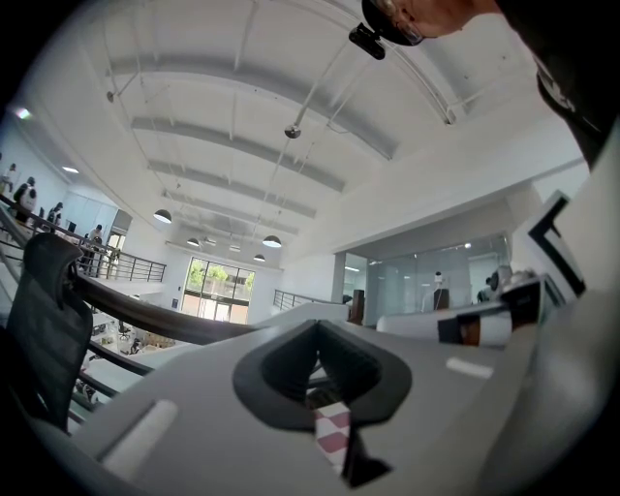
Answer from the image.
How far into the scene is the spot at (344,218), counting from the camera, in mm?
3228 millimetres
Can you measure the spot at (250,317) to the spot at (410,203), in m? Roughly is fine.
6.18 metres
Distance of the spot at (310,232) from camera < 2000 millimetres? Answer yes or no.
no
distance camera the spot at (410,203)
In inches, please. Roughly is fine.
71 inches
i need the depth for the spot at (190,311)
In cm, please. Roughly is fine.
464 centimetres
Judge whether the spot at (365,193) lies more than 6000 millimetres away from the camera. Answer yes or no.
no
